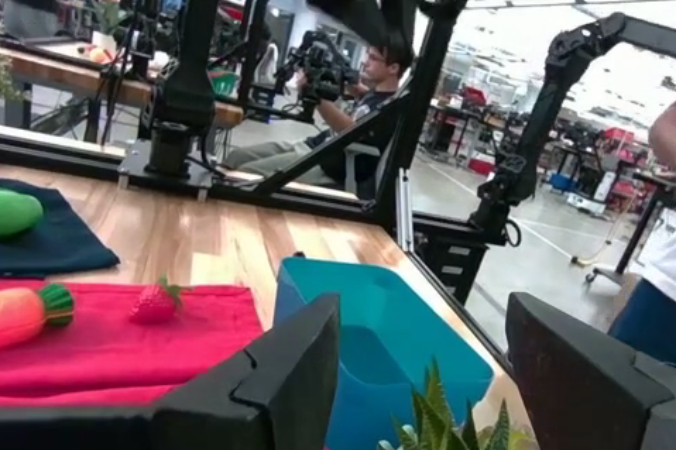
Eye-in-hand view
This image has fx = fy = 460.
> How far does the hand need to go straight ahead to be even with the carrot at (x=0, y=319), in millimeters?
169 millimetres.
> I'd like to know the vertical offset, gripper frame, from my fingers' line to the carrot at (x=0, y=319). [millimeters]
Down: 100 millimetres.
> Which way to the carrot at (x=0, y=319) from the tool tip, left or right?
Left.
